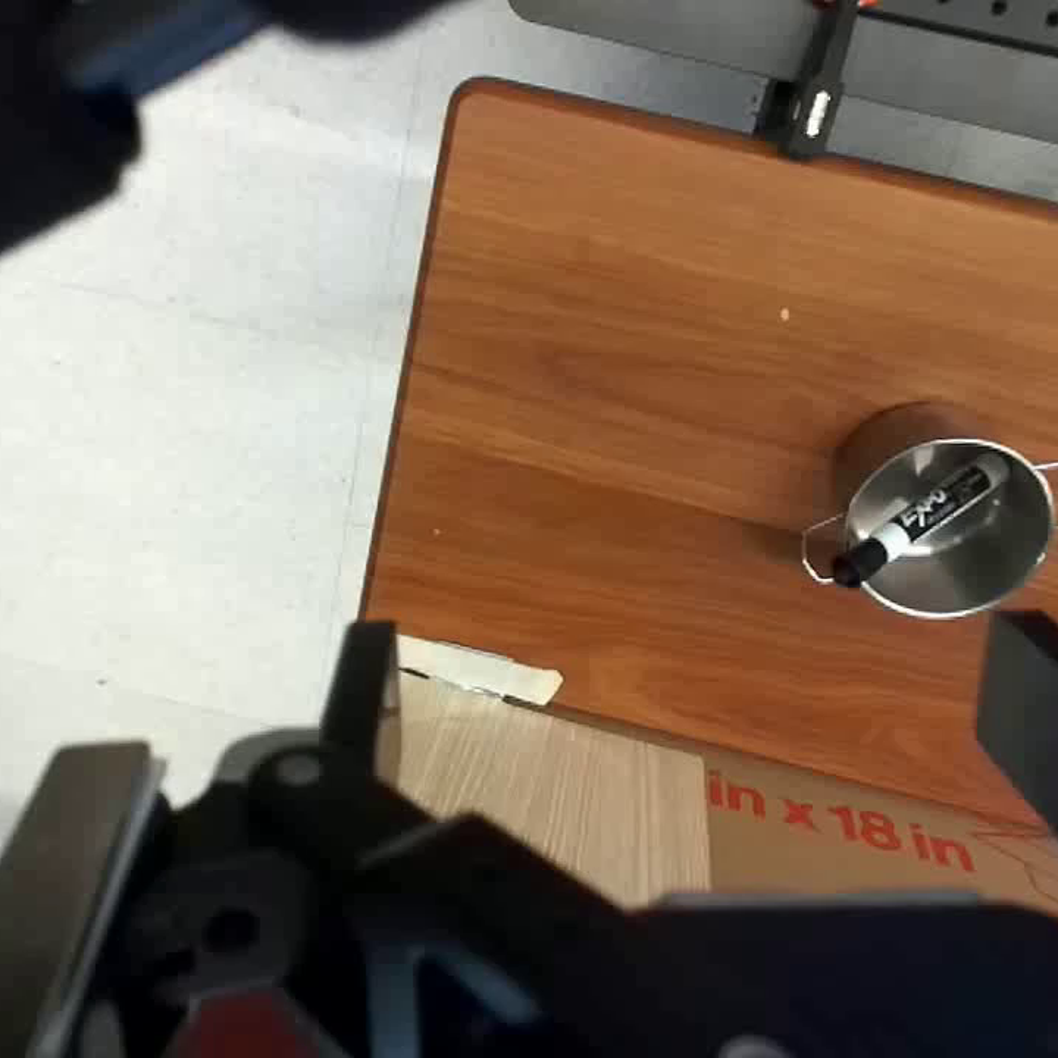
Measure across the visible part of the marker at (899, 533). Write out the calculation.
Physical size ≈ 11.2 cm
Opposite edges: (835, 578), (1003, 461)
Size in pixels = √((1003 − 835)² + (578 − 461)²) = 205 px
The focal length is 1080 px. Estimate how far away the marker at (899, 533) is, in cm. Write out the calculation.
Distance from the camera = focal length × physical size ÷ size in pixels = 1080 × 11.2 ÷ 205 = 59.0 cm
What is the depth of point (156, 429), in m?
1.574
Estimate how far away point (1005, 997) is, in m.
0.086
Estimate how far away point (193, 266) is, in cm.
146.1
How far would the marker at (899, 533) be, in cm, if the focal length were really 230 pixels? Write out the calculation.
Distance from the camera = focal length × physical size ÷ size in pixels = 230 × 11.2 ÷ 205 = 12.6 cm
